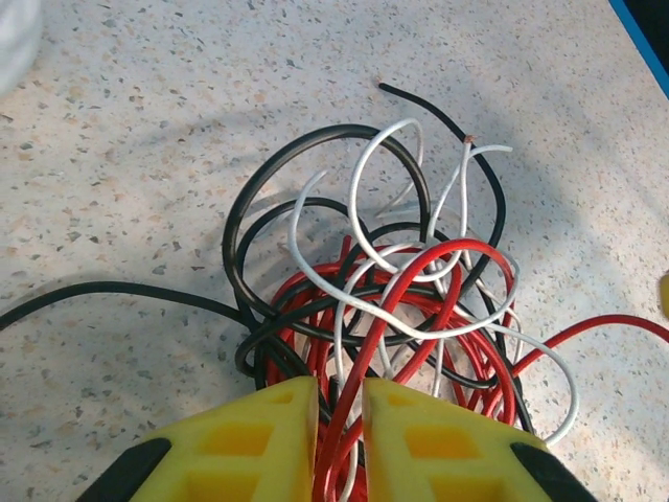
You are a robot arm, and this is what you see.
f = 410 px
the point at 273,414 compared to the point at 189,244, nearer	the point at 273,414
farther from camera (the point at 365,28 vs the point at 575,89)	the point at 575,89
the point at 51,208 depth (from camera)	12.2cm
